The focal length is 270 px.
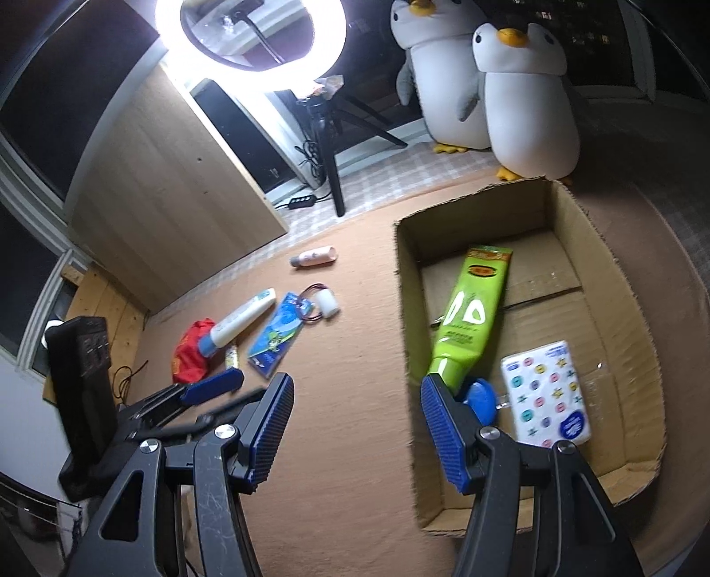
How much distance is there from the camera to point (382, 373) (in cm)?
25.6

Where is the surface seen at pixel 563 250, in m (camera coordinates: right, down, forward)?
(0.203, -0.056, 0.208)

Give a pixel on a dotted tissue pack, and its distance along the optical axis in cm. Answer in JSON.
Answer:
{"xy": [546, 395], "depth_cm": 14.3}

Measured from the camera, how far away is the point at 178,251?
50.3 cm

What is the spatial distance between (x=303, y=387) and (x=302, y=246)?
8.86 inches

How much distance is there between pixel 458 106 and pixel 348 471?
0.423 meters

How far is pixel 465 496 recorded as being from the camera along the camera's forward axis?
0.161 meters

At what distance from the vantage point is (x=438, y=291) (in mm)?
262

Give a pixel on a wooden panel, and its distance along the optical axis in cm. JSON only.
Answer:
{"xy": [168, 177], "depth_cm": 37.4}

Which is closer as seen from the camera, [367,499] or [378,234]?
[367,499]

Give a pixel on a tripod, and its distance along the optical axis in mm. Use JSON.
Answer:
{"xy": [322, 133], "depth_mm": 348}

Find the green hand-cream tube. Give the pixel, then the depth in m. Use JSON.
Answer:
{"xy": [474, 320], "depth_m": 0.206}

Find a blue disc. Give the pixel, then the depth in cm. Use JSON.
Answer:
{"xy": [482, 399], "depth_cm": 17.9}

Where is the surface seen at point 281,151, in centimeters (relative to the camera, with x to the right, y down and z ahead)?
(-14.0, -29.1, 43.8)

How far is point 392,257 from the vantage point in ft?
1.047

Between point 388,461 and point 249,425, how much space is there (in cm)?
17.3

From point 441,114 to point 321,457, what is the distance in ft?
1.522

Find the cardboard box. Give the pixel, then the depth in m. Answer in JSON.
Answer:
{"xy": [404, 311], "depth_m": 0.205}

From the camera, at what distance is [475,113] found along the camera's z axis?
0.886 ft

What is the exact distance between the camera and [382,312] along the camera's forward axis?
0.947 feet

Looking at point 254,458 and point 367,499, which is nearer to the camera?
point 254,458

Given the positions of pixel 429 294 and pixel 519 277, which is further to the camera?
pixel 429 294

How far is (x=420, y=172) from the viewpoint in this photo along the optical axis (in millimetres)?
380
